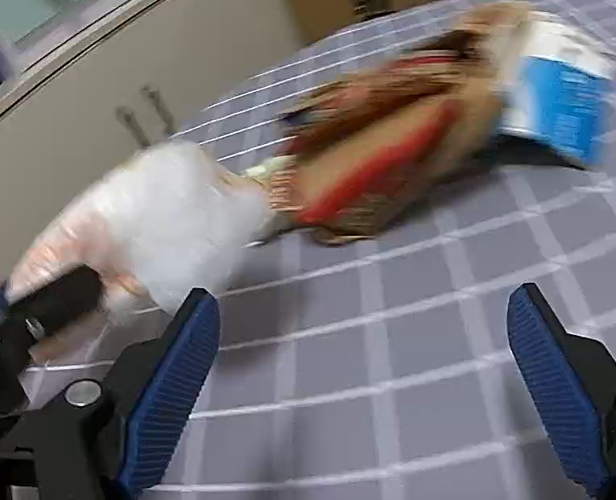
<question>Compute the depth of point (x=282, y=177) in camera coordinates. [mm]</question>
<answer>Roughly 270 millimetres</answer>
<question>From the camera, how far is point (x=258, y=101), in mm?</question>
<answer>Roughly 388 millimetres</answer>
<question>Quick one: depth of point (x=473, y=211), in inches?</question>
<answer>Roughly 8.4 inches</answer>
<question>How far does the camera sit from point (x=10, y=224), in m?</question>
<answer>Roughly 0.659 metres</answer>
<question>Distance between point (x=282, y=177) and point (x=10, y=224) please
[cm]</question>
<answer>Roughly 58.8 centimetres</answer>
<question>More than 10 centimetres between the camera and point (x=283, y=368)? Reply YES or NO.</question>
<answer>YES</answer>
